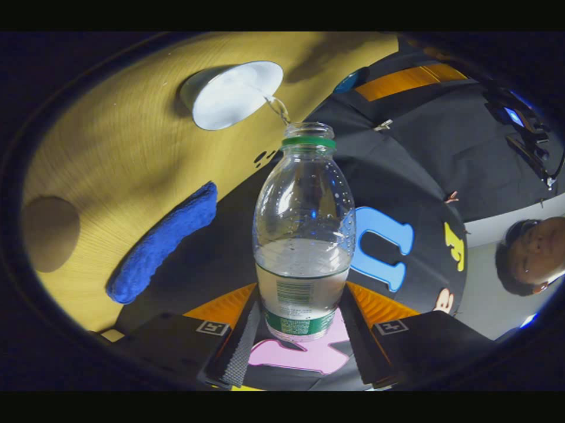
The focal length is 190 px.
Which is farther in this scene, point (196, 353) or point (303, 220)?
point (303, 220)

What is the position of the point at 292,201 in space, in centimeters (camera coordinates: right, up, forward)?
(0.5, 0.6, 10.2)

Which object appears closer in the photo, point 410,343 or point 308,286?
point 410,343

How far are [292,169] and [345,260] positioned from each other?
67 mm

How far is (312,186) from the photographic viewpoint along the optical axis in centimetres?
10.2

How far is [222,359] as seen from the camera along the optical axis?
0.054m

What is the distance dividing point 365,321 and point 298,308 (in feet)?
0.145

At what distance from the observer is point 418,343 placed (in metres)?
0.046

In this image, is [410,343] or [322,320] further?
[322,320]

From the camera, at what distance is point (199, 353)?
0.162 feet

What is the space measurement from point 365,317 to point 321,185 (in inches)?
3.39

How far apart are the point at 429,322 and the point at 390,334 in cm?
2.4

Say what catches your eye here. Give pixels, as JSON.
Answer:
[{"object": "person", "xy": [541, 253]}, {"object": "coaster", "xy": [49, 234]}, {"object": "blue towel", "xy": [163, 241]}, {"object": "water bottle", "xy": [302, 235]}, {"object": "teacup", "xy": [231, 94]}]

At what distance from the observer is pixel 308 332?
11.4 cm

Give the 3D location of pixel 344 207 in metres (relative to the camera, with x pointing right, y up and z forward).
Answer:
(0.034, 0.003, 0.104)

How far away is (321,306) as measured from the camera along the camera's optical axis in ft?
0.359

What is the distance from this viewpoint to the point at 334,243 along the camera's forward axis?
10.2cm

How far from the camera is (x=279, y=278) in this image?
10.6 cm
